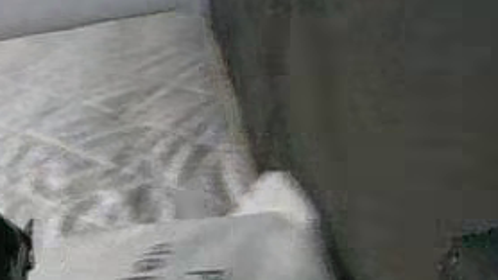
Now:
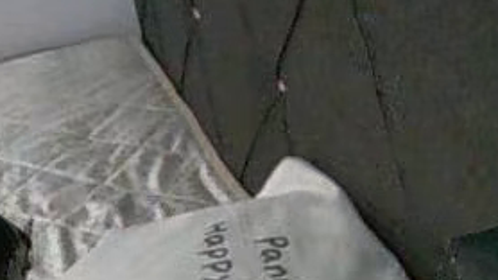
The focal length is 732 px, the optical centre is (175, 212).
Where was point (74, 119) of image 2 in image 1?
[115, 96]
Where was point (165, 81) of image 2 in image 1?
[219, 61]
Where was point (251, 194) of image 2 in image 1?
hidden
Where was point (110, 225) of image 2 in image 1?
[114, 217]
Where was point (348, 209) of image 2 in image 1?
[316, 242]
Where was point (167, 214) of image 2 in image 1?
[177, 211]
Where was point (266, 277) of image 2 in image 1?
out of view
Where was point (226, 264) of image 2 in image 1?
out of view
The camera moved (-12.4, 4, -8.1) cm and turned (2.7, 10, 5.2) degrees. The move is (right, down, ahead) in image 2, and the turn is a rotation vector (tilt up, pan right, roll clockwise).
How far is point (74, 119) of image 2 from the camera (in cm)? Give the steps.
In image 1: (115, 96)
Lens distortion: small
With the camera's turn undone = (115, 96) rotated by (-2.7, -10, -5.2) degrees = (-25, 140)
Parallax in x = -25 - 74 = -99 px
Pixels from centre = -25 - 175 = -200 px
Depth = (focal length * move right - pixels from centre * move ahead) / parallax = (732 * (-12.4) - (-200) * (-8.1)) / (-99) = (-9076.8 - 1620) / (-99) = -10696.8 / (-99) = 108.0 cm
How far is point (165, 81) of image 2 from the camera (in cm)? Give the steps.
In image 1: (219, 61)
Lens distortion: small
With the camera's turn undone = (219, 61) rotated by (-2.7, -10, -5.2) degrees = (79, 98)
Parallax in x = 79 - 165 = -86 px
Pixels from centre = 79 - 175 = -96 px
Depth = (focal length * move right - pixels from centre * move ahead) / parallax = (732 * (-12.4) - (-96) * (-8.1)) / (-86) = (-9076.8 - 777.6) / (-86) = -9854.4 / (-86) = 114.6 cm
